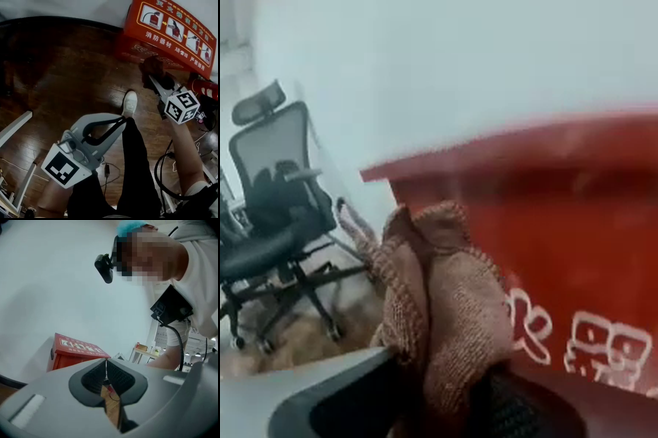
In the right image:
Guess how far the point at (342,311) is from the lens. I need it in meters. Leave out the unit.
0.881
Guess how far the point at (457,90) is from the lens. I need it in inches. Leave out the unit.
12.9
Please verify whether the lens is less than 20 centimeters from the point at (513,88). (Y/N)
N
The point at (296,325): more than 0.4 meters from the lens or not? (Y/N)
Y
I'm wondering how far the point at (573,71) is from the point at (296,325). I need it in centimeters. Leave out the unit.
119.3
